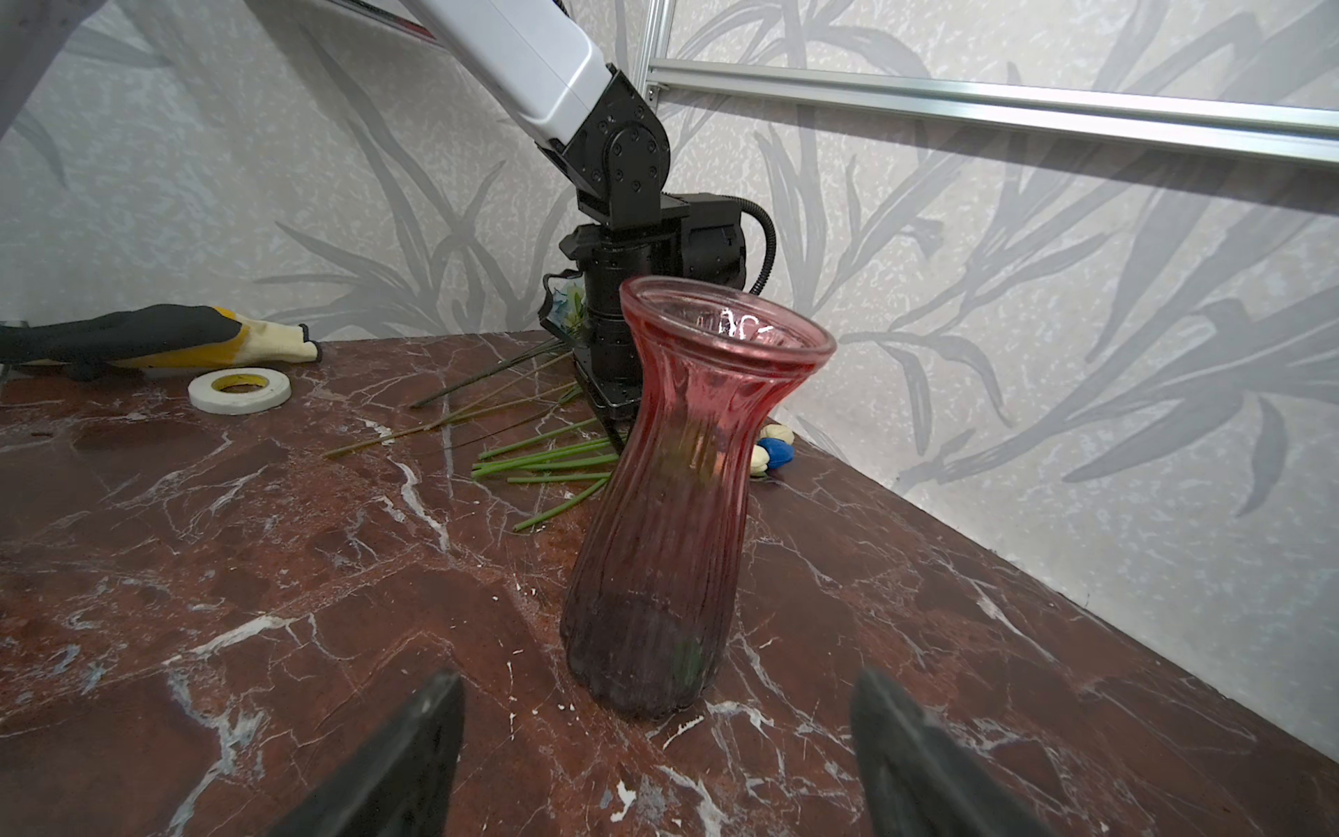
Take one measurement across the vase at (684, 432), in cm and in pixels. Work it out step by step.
Real size ≈ 22.8 cm
Edges: (589, 691), (737, 291)
Size in the image = sqrt((737 - 589)^2 + (691 - 291)^2) = 427 px
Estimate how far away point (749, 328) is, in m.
0.251
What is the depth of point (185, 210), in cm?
51.2
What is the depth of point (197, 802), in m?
0.201
